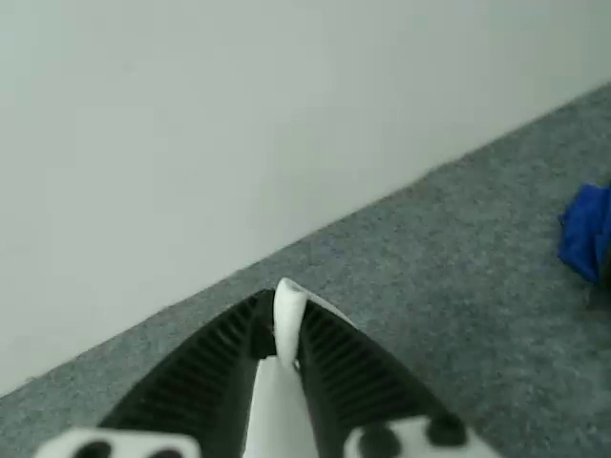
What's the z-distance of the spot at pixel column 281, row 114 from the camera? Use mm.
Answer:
Roughly 482mm
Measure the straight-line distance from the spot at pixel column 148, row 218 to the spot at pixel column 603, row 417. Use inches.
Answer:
Roughly 19in
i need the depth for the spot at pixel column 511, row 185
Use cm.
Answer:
Roughly 56cm
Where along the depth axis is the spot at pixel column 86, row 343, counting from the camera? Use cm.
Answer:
Roughly 56cm
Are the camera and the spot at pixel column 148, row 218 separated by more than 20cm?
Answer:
Yes
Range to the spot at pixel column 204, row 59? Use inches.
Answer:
Roughly 17in
